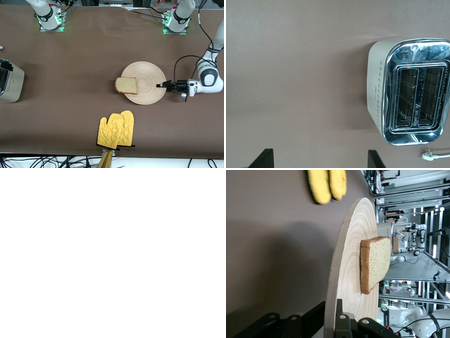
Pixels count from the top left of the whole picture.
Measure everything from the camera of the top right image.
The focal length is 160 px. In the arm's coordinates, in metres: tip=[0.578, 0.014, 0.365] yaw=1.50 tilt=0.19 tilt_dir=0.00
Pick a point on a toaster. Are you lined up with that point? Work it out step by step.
Toaster: pixel (414, 102)
Where the gripper would land: (326, 79)
Gap right in the picture: about 0.198 m
Gap up in the picture: about -0.019 m
Picture right, in the arm's axes = (cos(yaw), sin(yaw)) = (cos(1.50), sin(1.50)) = (0.071, 0.997)
Picture up, in the arm's axes = (-sin(yaw), cos(yaw)) = (-0.997, 0.071)
Move = gap right * picture right + gap up * picture up = 0.198 * (0.071, 0.997) + (-0.019) * (-0.997, 0.071) = (0.033, 0.196) m
Target = tip + move = (0.578, 0.014) + (0.033, 0.196) = (0.611, 0.210) m
Length of the move = sqrt(0.033^2 + 0.196^2) = 0.199 m
Lined up (within 0.02 m)? 0.199 >= 0.02, so no
